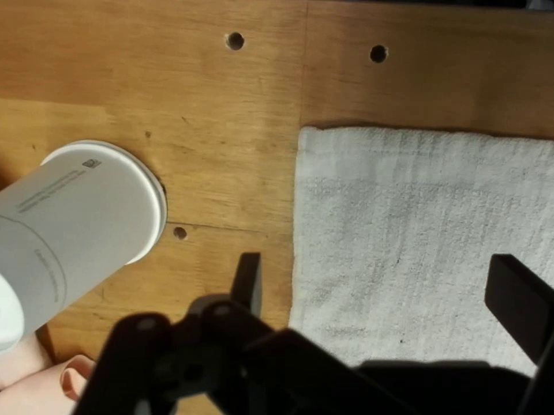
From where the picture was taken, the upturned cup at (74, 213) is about 23.9 centimeters away.
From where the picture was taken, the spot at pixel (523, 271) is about 13.6 centimeters away.
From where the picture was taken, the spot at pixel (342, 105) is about 24.9 centimeters away.
